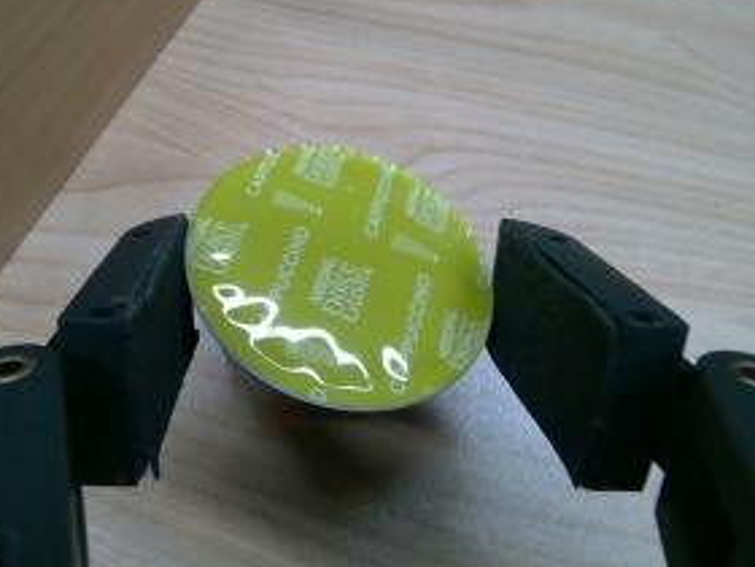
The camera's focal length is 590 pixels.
the yellow-green lid width (real): 4.4 centimeters
lens-to-yellow-green lid distance: 8.2 centimeters
